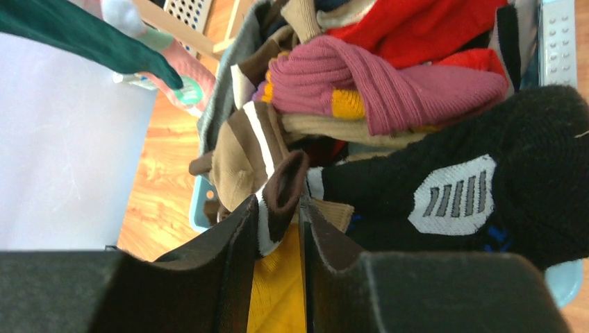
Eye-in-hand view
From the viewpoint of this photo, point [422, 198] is 163 millimetres away.
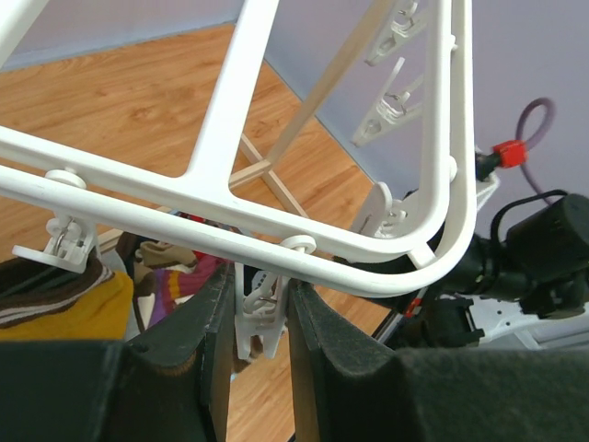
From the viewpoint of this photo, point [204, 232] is 115 millimetres away.
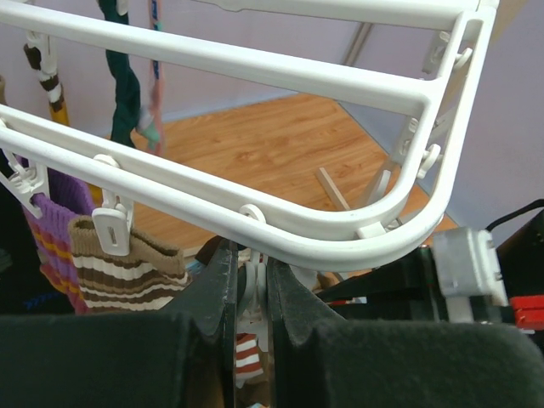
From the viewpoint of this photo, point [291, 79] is 178 millimetres away.
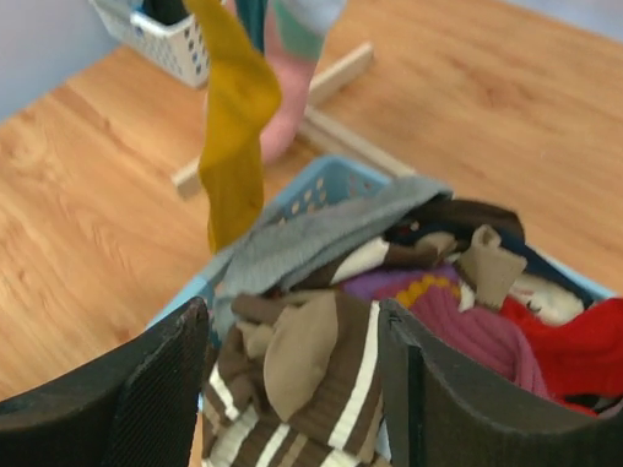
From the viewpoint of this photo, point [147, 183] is 541 millimetres away.
